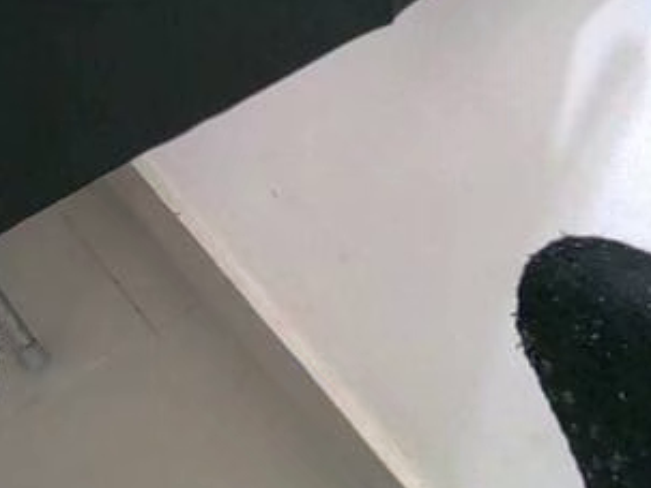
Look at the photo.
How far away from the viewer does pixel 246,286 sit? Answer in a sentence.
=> The image puts pixel 246,286 at a depth of 0.871 m.
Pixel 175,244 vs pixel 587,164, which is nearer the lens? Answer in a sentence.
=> In the comparison between pixel 175,244 and pixel 587,164, the closer to the camera is pixel 587,164.
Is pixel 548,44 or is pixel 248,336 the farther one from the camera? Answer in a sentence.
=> For pixel 548,44 versus pixel 248,336, the deeper object is pixel 248,336.
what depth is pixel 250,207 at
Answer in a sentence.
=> From the viewpoint of this photo, pixel 250,207 is 0.829 m away.
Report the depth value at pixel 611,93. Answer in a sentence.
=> In camera coordinates, pixel 611,93 has a depth of 0.531 m.
